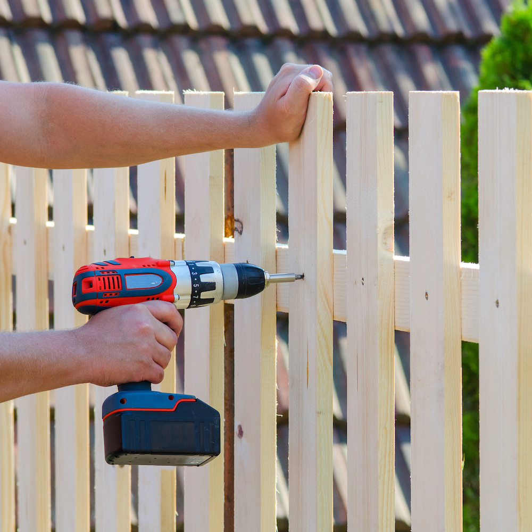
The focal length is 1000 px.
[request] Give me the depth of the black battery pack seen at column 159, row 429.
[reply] It's roughly 1094 mm from the lens.
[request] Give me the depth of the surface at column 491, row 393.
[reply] It's roughly 979 mm from the lens.
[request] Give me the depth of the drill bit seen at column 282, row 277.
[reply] It's roughly 1148 mm from the lens.
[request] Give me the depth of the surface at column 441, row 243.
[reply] It's roughly 1010 mm from the lens.
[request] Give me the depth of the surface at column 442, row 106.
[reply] It's roughly 999 mm from the lens.
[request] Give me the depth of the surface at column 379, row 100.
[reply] It's roughly 1059 mm from the lens.
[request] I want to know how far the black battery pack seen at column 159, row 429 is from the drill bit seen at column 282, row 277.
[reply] Close to 219 mm.
